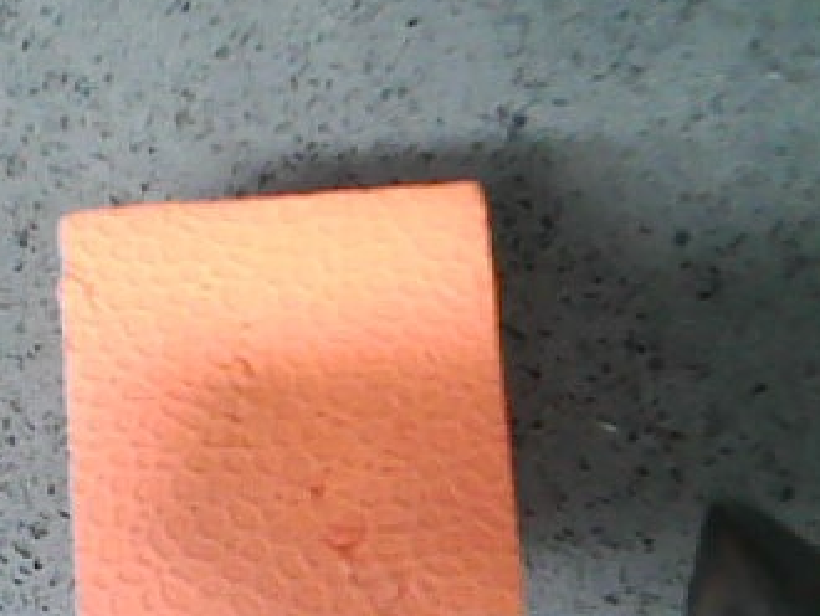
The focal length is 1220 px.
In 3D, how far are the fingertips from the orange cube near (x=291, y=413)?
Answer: ~5.2 cm
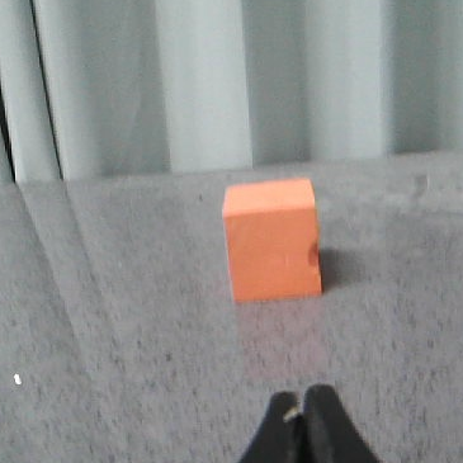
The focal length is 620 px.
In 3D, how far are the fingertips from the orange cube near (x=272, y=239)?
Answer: ~28.6 cm
